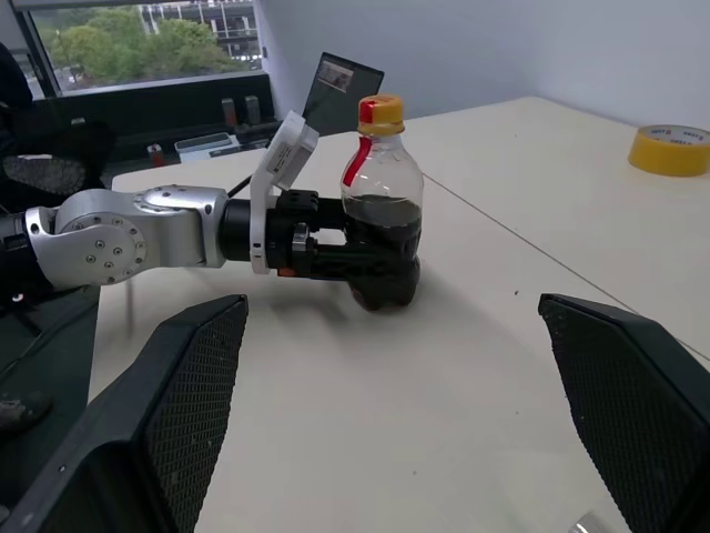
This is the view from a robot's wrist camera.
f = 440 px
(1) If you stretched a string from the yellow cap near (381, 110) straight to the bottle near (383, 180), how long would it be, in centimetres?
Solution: 4.5
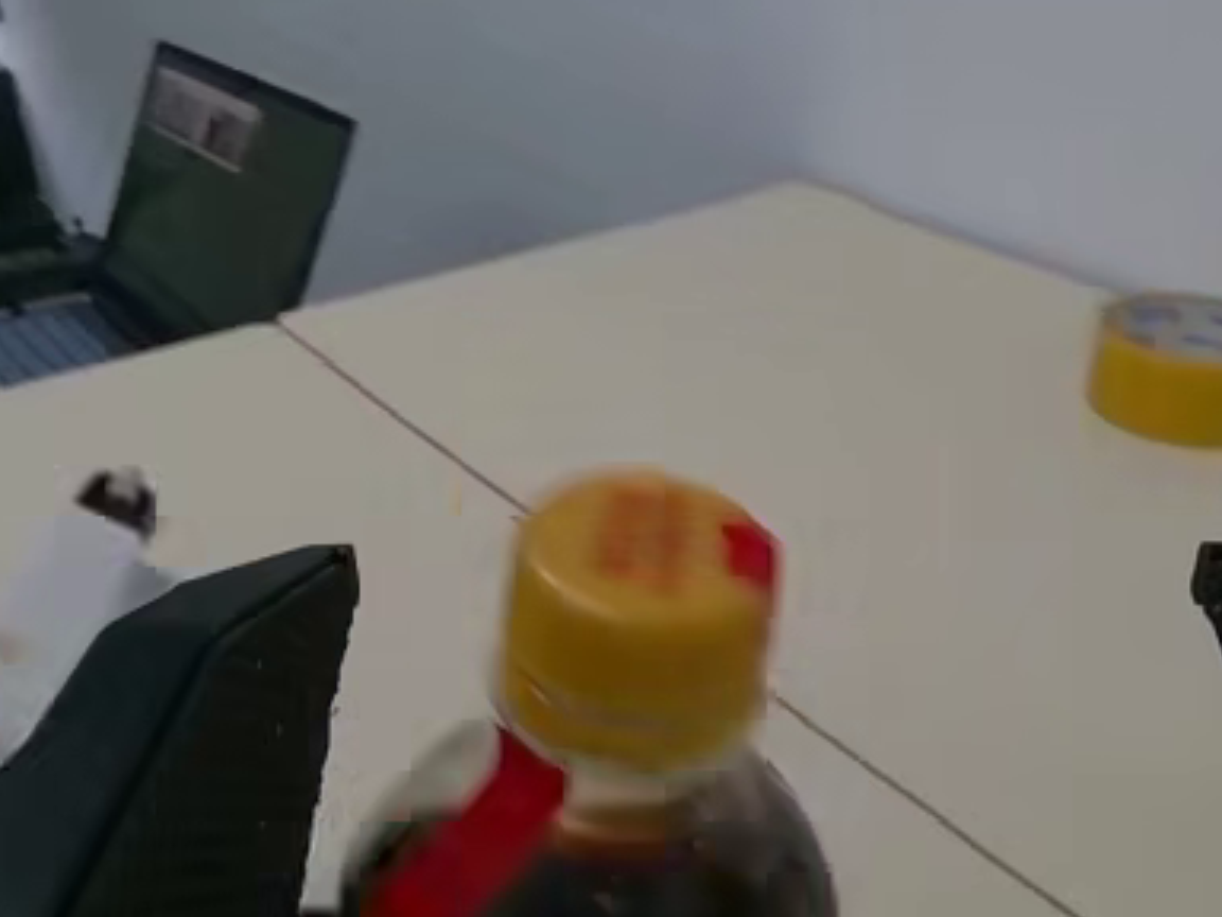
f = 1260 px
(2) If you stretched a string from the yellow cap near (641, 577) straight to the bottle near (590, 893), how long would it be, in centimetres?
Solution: 3.5
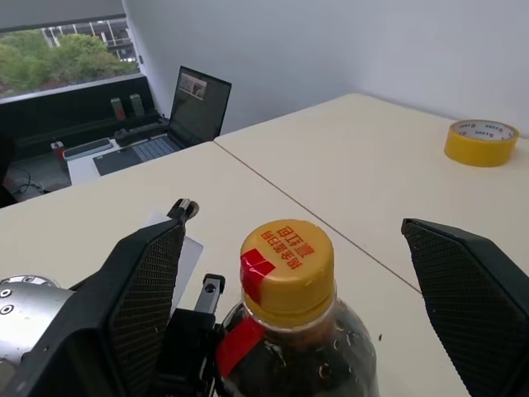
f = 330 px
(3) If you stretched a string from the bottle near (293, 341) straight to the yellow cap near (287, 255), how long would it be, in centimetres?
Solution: 2.9
